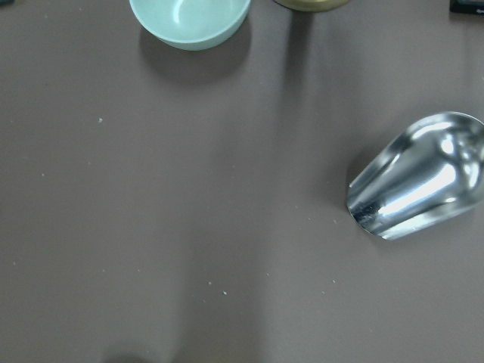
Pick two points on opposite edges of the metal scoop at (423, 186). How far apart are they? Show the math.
Physical size ≈ 9.7 cm
Edges: (402, 132), (438, 223)
Size in pixels = √((438 − 402)² + (223 − 132)²) = 98 px
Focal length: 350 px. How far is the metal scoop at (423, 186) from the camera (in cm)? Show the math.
Depth = focal length × physical size / size in pixels = 350 × 9.7 / 98 = 34.6 cm
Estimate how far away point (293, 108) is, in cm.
39.8
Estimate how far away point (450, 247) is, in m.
0.366
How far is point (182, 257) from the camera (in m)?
0.395
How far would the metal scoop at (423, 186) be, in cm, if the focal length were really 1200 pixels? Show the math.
Depth = focal length × physical size / size in pixels = 1200 × 9.7 / 98 = 118.8 cm
